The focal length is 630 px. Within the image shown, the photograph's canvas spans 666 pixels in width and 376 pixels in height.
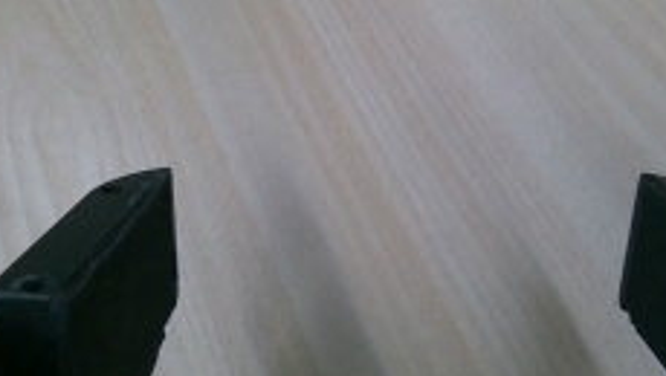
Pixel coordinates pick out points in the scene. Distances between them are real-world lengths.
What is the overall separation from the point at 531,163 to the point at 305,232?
51mm

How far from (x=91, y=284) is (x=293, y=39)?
9.7 centimetres

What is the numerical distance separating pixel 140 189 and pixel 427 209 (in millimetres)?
66

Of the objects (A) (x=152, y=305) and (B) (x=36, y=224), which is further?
(B) (x=36, y=224)

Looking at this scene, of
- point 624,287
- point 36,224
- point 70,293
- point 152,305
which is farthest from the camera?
point 36,224

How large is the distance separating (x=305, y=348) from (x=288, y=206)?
30 mm

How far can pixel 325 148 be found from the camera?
141 mm

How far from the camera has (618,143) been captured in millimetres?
134

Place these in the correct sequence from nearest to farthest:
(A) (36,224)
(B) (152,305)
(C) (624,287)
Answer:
1. (B) (152,305)
2. (C) (624,287)
3. (A) (36,224)

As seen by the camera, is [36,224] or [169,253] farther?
[36,224]

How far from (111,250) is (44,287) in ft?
0.036

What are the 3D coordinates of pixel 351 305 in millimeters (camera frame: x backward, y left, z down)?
(-129, -4, 24)

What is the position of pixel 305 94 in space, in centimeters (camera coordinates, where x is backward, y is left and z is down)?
(-14.7, 0.6, -2.2)

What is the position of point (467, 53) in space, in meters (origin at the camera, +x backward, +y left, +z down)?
(-0.146, -0.031, -0.032)

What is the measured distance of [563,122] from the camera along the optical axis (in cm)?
13.7

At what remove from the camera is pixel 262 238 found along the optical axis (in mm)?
136

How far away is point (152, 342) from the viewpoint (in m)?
0.087

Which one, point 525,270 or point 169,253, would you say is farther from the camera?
point 525,270

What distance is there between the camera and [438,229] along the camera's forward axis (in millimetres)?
132

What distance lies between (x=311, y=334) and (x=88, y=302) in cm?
6.5

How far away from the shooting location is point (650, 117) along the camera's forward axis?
0.135m

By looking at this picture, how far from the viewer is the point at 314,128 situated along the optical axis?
0.143 meters

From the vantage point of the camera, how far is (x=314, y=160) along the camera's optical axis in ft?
0.462
